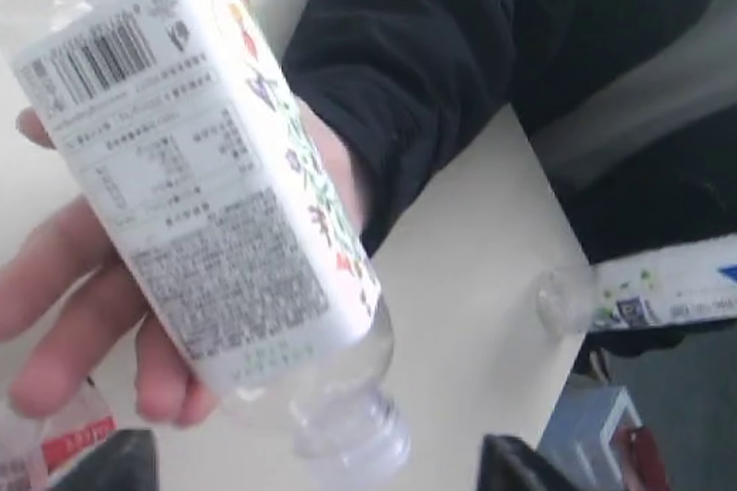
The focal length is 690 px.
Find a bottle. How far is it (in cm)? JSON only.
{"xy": [712, 279], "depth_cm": 52.2}
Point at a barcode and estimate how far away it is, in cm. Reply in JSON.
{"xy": [105, 55], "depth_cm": 14.5}
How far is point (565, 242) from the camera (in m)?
0.661
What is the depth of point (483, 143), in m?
0.590
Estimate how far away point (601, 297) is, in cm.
58.5
